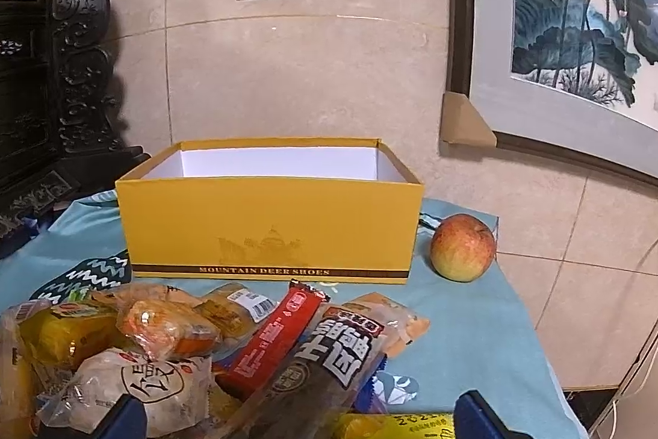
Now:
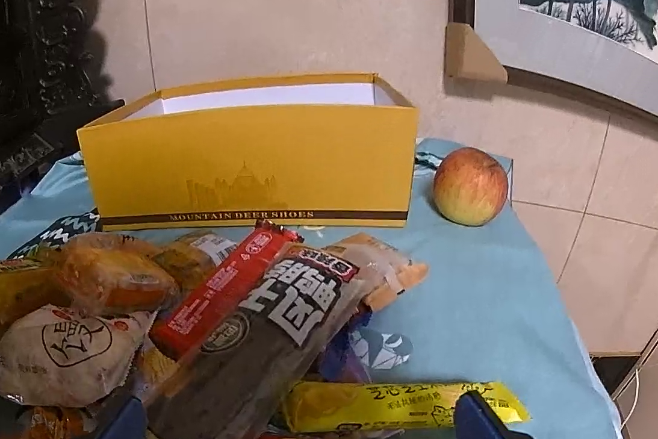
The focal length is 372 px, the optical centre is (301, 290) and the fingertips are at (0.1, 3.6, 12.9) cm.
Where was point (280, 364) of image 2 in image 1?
[333, 400]
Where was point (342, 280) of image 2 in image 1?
[372, 336]
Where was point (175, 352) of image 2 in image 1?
[241, 392]
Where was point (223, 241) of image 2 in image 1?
[256, 296]
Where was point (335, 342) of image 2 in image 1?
[366, 384]
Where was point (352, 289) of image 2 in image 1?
[379, 342]
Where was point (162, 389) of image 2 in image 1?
[240, 421]
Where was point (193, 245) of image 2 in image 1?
[230, 299]
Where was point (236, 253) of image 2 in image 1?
[279, 311]
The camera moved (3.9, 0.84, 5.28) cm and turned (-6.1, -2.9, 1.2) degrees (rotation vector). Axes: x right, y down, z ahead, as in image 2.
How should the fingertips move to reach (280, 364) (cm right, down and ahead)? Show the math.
Same point in image 1: (333, 400)
Lens distortion: small
Corrected for the turn = (333, 400) rotated by (6.1, 2.9, -1.2) degrees = (353, 358)
Parallax in x = 353 - 280 = 73 px
Pixels from centre = 353 - 301 = 52 px
Depth = (focal length * move right - pixels from centre * move ahead) / parallax = (372 * 3.9 - 52 * 5.28) / 73 = (1450.8 - 274.56) / 73 = 1176.24 / 73 = 16.1 cm
Right of the camera = (x - centre x) * depth / focal length = (280 - 301) * 16.1 / 372 = -0.9 cm
Down from the camera = (y - centre y) * depth / focal length = (364 - 290) * 16.1 / 372 = 3.2 cm
Offset = (right, down, depth) - fingertips = (-0.9, 3.2, 16.1) - (0.1, 3.6, 12.9) = (-1.0, -0.4, 3.2) cm
Between the fingers? no
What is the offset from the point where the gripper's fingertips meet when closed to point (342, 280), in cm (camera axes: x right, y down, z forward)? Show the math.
Same point in image 1: (372, 336)
Lens distortion: small
Corrected for the turn = (372, 336) rotated by (6.1, 2.9, -1.2) degrees = (392, 295)
Parallax in x = 392 - 342 = 50 px
Pixels from centre = 392 - 301 = 91 px
Depth = (focal length * move right - pixels from centre * move ahead) / parallax = (372 * 3.9 - 91 * 5.28) / 50 = (1450.8 - 480.48) / 50 = 970.32 / 50 = 19.4 cm
Right of the camera = (x - centre x) * depth / focal length = (342 - 301) * 19.4 / 372 = 2.1 cm
Down from the camera = (y - centre y) * depth / focal length = (280 - 290) * 19.4 / 372 = -0.5 cm
Offset = (right, down, depth) - fingertips = (2.1, -0.5, 19.4) - (0.1, 3.6, 12.9) = (2.0, -4.1, 6.5) cm
Between the fingers? no
